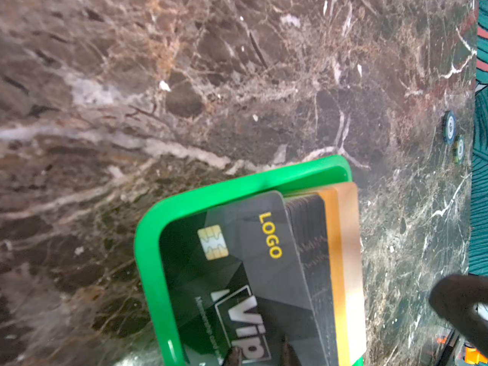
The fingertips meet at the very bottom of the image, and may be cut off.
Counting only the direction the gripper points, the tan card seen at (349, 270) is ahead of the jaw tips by 3.1 cm.
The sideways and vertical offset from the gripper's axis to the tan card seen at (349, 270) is 4.3 cm to the right and 1.4 cm up.
